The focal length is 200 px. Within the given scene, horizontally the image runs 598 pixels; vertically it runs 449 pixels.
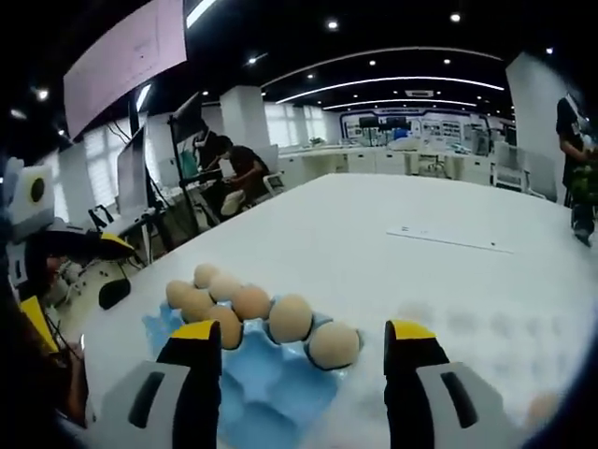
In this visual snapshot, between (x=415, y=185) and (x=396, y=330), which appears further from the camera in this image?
(x=415, y=185)

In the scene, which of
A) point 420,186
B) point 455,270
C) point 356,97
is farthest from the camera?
point 356,97

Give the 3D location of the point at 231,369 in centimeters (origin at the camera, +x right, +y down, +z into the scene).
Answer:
(-5.9, 11.4, 12.7)

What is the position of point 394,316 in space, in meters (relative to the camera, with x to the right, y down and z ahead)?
(0.089, 0.082, 0.163)

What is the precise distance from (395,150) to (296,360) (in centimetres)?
266.5

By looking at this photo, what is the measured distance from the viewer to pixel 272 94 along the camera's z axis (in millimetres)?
4470

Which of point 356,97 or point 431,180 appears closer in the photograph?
point 431,180

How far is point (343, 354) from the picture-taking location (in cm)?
12.9

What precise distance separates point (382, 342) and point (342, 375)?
0.045 meters

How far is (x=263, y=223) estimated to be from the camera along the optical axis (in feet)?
1.705

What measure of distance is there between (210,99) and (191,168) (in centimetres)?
364.9

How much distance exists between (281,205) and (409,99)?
22.019 feet

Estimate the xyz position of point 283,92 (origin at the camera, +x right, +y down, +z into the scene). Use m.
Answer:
(-0.522, -3.870, 4.456)

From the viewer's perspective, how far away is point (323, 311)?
221 mm

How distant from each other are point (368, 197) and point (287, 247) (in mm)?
338

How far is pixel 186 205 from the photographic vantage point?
5.275 feet

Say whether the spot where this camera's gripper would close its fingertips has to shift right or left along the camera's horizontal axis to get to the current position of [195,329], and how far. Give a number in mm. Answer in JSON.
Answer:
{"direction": "left", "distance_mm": 68}

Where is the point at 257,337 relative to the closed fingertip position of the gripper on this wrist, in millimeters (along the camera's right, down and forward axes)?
(-52, 41, 31)

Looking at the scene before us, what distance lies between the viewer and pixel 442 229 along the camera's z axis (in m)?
0.338

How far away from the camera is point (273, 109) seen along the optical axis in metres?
5.160

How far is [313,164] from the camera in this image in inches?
127.13

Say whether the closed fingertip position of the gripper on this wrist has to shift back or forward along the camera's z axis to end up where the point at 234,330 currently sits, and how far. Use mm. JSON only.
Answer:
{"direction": "forward", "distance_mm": 31}

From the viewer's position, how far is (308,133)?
6.033 m

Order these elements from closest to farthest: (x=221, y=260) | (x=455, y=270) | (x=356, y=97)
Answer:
(x=455, y=270) < (x=221, y=260) < (x=356, y=97)

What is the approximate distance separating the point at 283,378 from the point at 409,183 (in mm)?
772

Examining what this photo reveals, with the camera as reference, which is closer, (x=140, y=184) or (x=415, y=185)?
(x=140, y=184)

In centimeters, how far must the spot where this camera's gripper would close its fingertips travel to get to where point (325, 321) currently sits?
5.0
